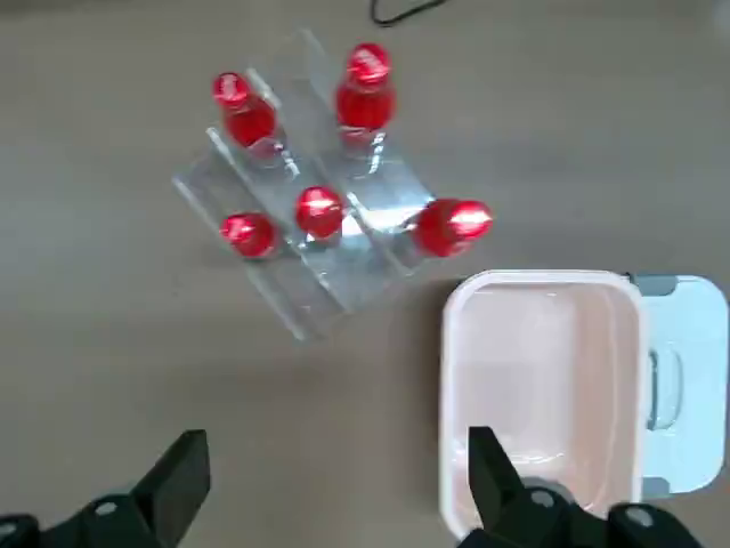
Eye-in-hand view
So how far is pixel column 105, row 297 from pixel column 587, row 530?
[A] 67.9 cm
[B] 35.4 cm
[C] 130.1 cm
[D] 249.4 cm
[A]
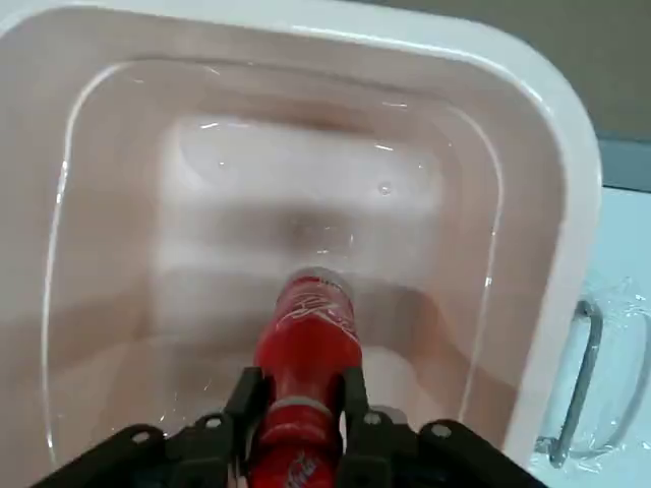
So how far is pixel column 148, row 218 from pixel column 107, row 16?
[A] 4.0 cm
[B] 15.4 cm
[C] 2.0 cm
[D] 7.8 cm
[B]
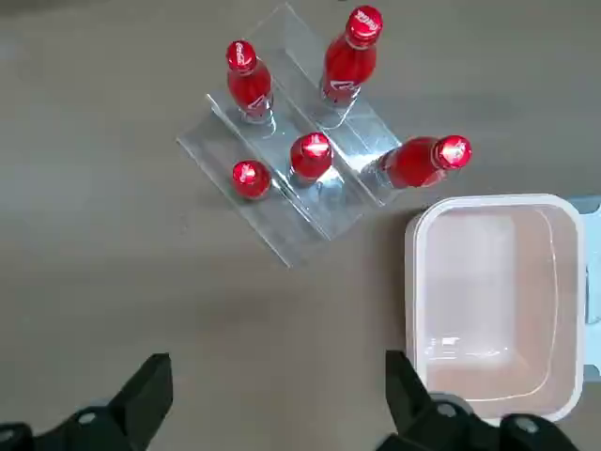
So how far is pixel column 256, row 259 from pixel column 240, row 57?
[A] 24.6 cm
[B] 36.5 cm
[B]
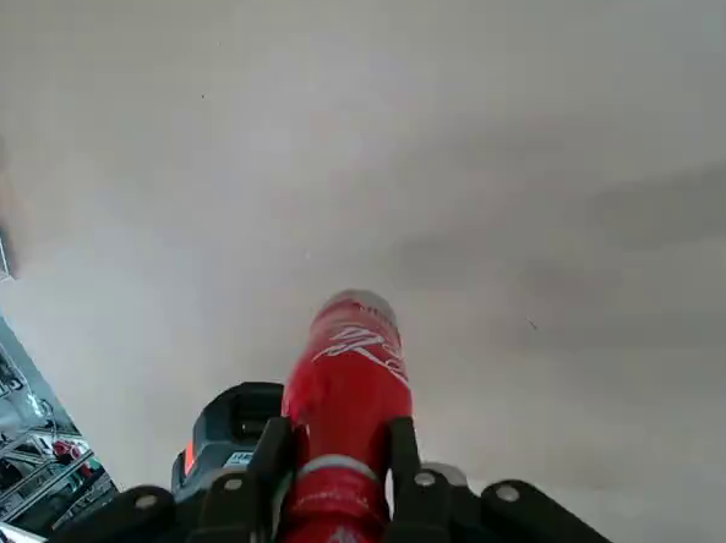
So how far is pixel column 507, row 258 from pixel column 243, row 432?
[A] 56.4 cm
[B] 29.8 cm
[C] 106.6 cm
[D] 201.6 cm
[B]
